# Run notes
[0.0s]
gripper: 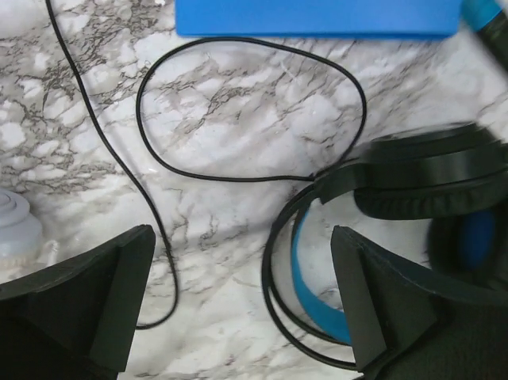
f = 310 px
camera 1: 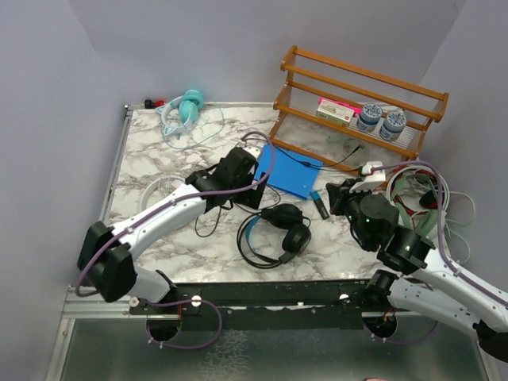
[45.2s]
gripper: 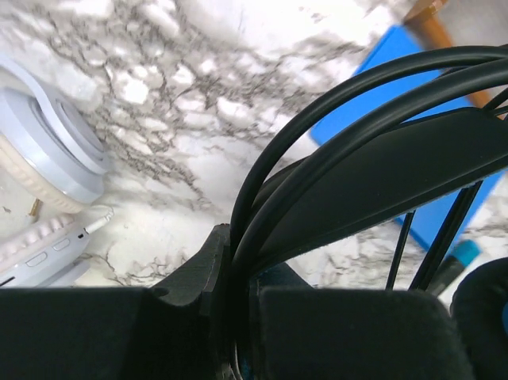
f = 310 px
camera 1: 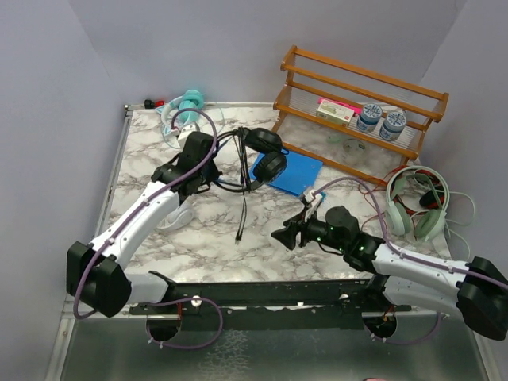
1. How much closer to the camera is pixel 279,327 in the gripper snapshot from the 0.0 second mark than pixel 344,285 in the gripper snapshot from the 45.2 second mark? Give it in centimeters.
8.4 cm
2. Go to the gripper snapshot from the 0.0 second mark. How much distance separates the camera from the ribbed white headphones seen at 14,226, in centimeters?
Around 23.7 cm
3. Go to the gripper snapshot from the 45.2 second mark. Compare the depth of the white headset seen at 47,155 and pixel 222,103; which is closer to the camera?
The white headset seen at 47,155
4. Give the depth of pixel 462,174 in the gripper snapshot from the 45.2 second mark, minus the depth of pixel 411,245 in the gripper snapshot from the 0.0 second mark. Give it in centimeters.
-21.1 cm
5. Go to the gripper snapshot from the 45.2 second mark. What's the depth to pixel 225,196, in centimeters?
Around 30.1 cm
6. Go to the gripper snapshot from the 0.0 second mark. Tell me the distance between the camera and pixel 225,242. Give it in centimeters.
Around 29.0 cm
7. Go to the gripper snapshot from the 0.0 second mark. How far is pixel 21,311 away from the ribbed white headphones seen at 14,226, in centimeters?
Around 21.9 cm
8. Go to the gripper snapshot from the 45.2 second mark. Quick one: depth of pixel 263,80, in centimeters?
Around 30.0 cm
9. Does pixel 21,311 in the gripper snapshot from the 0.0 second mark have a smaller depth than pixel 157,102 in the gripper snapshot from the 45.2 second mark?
Yes
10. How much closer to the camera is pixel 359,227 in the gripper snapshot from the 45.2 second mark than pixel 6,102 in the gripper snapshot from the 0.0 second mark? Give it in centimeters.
18.1 cm
